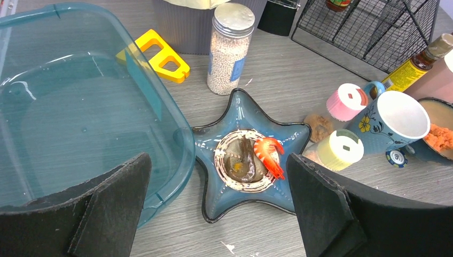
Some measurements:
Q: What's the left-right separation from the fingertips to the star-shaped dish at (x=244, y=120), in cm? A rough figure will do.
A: Something like 3 centimeters to the right.
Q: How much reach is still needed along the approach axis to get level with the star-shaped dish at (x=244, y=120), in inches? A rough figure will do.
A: Around 7 inches to go.
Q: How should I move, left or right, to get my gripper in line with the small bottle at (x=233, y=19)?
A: Right.
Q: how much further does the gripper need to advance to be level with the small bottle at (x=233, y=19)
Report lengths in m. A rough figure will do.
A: Roughly 0.23 meters ahead of the tips.
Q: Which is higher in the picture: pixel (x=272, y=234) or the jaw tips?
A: In the picture, the jaw tips appear higher than pixel (x=272, y=234).
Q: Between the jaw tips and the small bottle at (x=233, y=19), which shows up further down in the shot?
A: In the shot, the jaw tips appear further down.
